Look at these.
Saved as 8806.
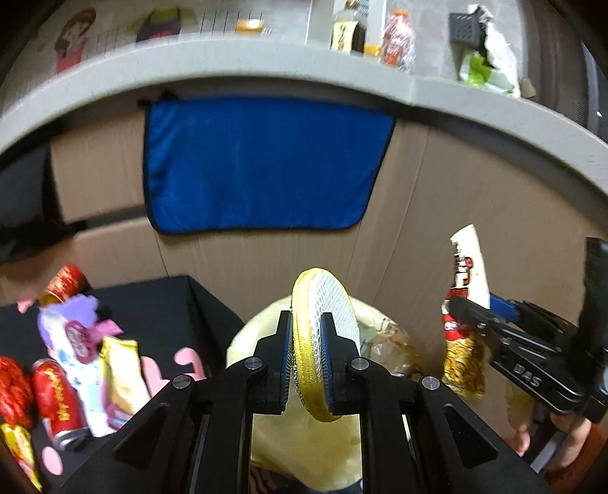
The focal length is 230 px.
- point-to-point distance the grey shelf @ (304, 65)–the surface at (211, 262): 13 in
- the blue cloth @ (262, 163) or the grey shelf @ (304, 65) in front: the grey shelf
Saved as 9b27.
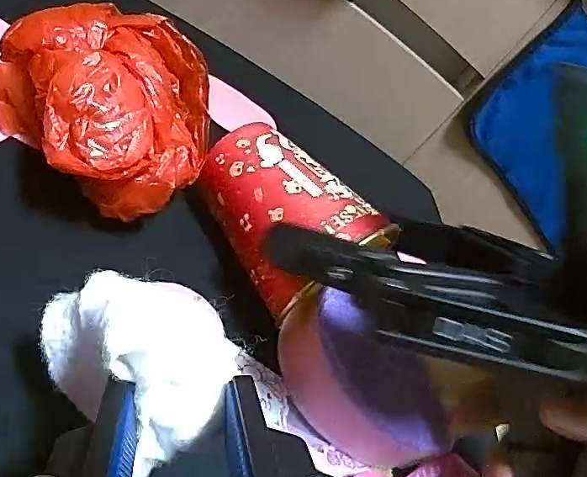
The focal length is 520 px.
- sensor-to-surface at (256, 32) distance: 17 in
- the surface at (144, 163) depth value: 7 in
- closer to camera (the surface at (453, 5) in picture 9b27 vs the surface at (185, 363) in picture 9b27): the surface at (185, 363) in picture 9b27
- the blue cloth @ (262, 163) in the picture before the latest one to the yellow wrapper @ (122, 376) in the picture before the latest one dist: 13 in
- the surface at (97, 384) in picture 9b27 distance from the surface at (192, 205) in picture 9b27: 6 in
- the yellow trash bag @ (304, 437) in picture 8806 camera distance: 7 in
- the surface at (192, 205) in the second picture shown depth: 10 in
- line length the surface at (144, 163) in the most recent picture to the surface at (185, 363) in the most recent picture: 4 in
